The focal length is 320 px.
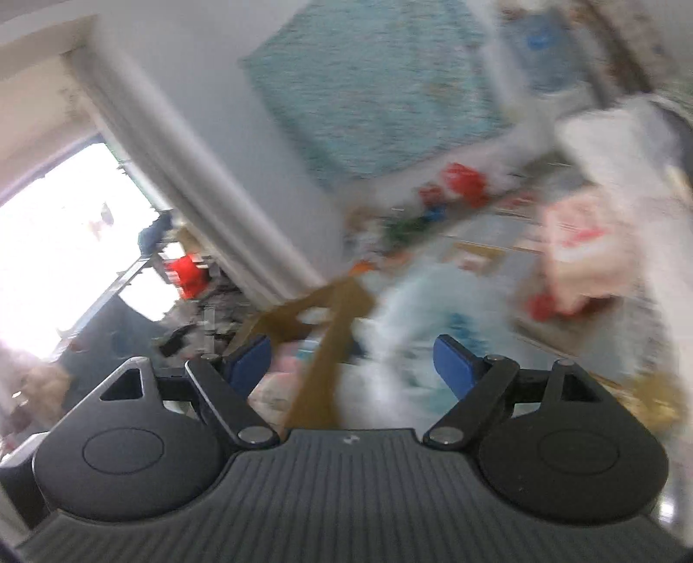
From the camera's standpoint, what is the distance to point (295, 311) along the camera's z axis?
2.026 feet

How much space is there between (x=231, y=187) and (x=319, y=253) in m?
0.616

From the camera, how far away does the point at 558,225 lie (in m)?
0.339

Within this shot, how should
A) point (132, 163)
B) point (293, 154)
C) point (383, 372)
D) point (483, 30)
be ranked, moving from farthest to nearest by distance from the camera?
point (293, 154)
point (132, 163)
point (483, 30)
point (383, 372)

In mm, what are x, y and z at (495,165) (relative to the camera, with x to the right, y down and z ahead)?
(774, -543, 1578)

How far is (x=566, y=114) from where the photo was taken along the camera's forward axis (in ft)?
3.674

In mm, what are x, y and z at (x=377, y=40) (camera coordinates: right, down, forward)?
(134, -1165, 1388)

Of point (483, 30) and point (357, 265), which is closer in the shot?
point (483, 30)

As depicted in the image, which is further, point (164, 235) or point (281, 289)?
point (164, 235)

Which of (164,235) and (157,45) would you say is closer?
(157,45)

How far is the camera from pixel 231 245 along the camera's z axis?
1.706 metres

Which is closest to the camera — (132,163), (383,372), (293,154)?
(383,372)

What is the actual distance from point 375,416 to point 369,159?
5.601 feet

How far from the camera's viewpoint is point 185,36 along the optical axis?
146.0 centimetres

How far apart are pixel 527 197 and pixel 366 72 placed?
1.360 metres

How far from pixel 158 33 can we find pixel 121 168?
5.112 ft

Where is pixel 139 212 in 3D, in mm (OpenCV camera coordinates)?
(-1914, -483, 2460)

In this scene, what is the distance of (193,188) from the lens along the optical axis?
5.127ft

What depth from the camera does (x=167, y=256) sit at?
2.427 meters

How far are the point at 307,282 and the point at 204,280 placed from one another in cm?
81.7

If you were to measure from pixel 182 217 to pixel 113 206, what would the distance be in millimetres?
1392

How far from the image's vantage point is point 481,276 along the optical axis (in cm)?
46.4

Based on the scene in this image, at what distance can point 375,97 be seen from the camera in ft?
5.210
